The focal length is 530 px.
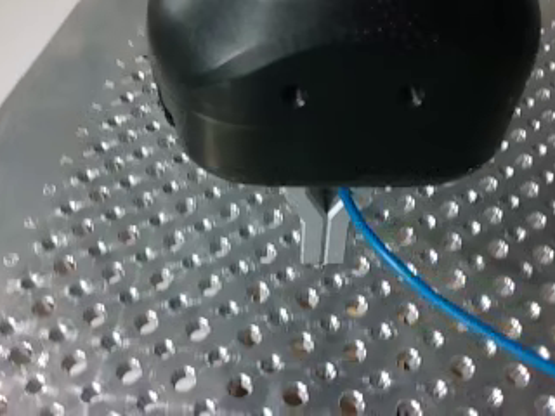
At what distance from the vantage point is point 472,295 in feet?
0.71

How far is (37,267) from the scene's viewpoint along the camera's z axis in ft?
0.71

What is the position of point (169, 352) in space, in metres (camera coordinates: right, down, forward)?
(-0.041, 0.054, 0.196)

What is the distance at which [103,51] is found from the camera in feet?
1.04

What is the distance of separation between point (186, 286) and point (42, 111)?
136mm

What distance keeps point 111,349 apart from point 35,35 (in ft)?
0.76

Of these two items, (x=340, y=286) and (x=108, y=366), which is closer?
(x=108, y=366)

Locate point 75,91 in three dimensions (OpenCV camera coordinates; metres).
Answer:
(-0.110, -0.064, 0.292)

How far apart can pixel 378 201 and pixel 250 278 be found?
0.07 metres

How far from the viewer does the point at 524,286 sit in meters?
0.22

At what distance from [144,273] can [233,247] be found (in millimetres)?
38

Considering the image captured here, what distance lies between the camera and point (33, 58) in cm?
32.1

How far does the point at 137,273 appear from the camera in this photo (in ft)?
0.71

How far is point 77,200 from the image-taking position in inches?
9.53

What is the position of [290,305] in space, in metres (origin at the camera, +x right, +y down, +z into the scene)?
(0.005, 0.039, 0.209)

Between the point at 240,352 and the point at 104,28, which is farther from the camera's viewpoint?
the point at 104,28

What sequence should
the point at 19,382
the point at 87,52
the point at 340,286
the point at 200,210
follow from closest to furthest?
the point at 19,382
the point at 340,286
the point at 200,210
the point at 87,52

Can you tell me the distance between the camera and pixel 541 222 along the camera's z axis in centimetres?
24.3

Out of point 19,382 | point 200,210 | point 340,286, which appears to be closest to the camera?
point 19,382

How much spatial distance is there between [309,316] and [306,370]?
2.2 cm

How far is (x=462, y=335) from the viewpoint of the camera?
0.667 feet

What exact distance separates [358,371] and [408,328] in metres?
0.03

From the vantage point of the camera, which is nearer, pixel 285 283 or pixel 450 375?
pixel 450 375
